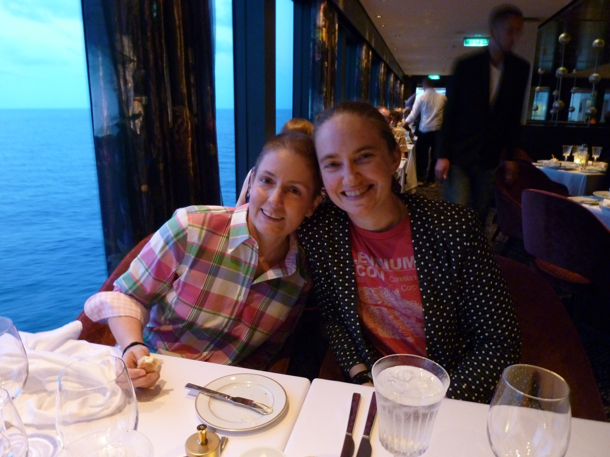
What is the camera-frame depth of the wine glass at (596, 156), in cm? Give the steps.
Opposite edges: (594, 146), (594, 164)
True span across the view ≈ 15.7 cm
Span in pixels = 164 - 146 = 18 px
Focal length ≈ 440 px
Distance = focal length × true span / span in pixels = 440 × 15.7 / 18 = 383.8 cm
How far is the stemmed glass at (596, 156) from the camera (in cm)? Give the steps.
Opposite edges: (594, 146), (594, 164)
True span across the view ≈ 15.8 cm
Span in pixels = 164 - 146 = 18 px
Distance = focal length × true span / span in pixels = 440 × 15.8 / 18 = 386.2 cm
